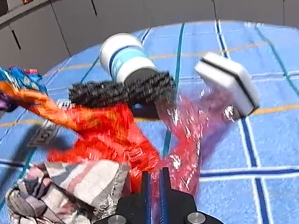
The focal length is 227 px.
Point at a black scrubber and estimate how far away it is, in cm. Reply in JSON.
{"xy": [121, 94], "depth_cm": 24.0}
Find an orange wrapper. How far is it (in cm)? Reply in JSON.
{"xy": [95, 125], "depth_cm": 19.7}
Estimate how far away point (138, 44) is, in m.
0.299
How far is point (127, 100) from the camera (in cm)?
23.8
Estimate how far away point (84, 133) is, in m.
0.196
